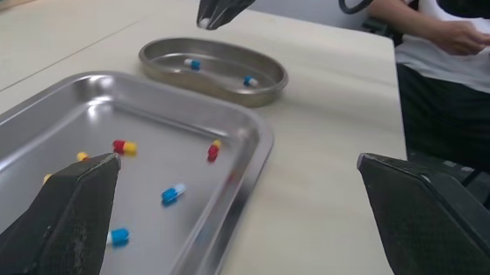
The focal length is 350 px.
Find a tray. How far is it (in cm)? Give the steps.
Location: (227, 63)
Opposite edges: (143, 47), (282, 87)
Span in pixels = √((282 − 143)² + (87 − 47)²) = 145 px
Actual span ≈ 17.1 cm
Distance = focal length × actual span ÷ span in pixels = 350 × 17.1 ÷ 145 = 41.3 cm
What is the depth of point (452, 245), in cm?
6.4
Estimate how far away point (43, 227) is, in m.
0.06
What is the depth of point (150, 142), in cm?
30.4
